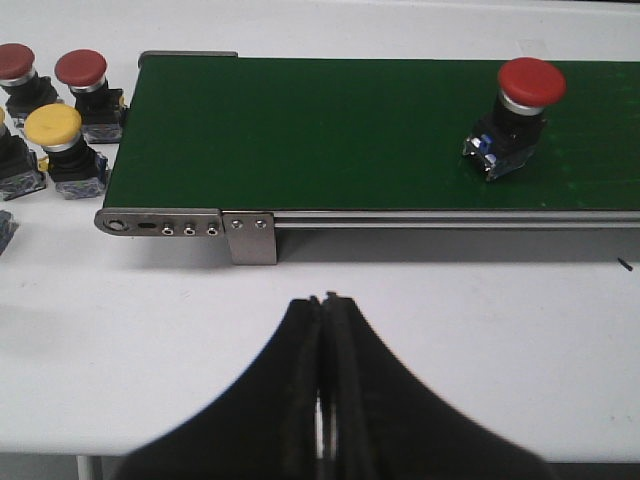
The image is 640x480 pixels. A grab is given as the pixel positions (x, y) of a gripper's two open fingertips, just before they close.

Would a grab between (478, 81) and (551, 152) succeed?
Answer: Yes

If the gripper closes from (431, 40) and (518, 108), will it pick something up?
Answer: No

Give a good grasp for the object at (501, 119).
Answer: [[468, 100], [562, 135]]

